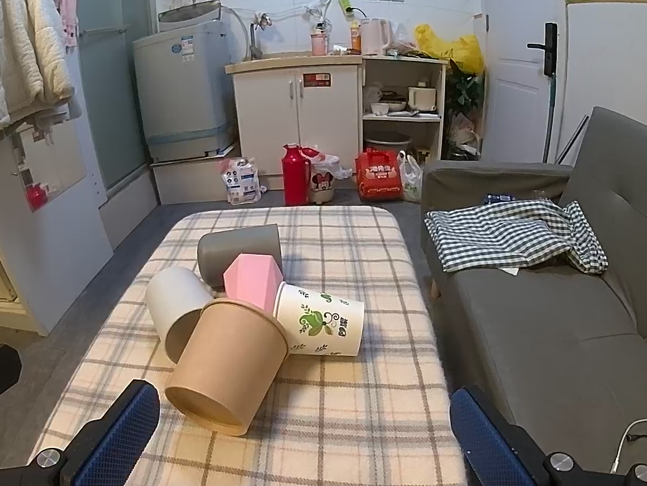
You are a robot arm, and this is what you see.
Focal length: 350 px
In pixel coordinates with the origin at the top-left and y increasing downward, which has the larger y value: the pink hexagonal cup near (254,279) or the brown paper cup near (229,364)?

the brown paper cup

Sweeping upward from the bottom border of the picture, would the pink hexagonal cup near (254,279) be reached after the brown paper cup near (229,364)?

yes

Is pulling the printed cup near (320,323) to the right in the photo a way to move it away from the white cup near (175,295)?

yes

